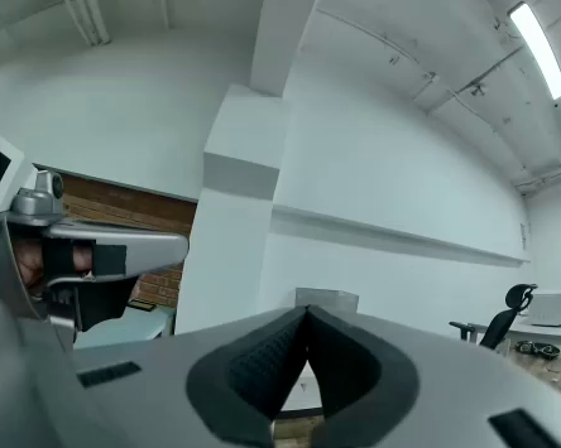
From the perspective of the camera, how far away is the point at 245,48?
1.275 m

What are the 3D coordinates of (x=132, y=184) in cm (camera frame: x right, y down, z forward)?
(-88.6, -22.1, 99.6)

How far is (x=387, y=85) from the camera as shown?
1.537m

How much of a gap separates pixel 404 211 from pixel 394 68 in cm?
144.5

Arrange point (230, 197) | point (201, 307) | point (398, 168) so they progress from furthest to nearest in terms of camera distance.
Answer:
point (398, 168), point (230, 197), point (201, 307)

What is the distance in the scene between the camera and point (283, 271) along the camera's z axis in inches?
47.81

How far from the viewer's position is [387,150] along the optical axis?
1.378m

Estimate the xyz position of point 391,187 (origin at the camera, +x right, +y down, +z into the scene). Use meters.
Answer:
(0.853, -0.285, 1.309)

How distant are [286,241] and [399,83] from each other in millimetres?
1990

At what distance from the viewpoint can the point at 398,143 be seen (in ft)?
4.692

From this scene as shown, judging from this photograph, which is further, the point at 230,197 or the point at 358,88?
the point at 358,88

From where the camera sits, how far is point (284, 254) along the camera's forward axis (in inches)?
48.69

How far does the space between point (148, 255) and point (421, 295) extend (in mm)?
1945

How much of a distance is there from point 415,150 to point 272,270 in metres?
1.674

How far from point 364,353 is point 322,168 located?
1.257 meters

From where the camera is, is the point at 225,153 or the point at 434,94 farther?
the point at 434,94

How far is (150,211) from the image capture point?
1126mm

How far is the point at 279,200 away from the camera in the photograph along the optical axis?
44.16 inches

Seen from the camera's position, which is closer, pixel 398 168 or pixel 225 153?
pixel 225 153

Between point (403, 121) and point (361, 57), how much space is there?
2.503ft

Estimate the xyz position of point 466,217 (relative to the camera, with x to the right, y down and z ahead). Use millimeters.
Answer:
(1982, -52, 1476)

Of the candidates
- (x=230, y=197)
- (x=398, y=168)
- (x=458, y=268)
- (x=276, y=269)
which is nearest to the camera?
(x=230, y=197)

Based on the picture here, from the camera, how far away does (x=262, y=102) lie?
3.363 feet
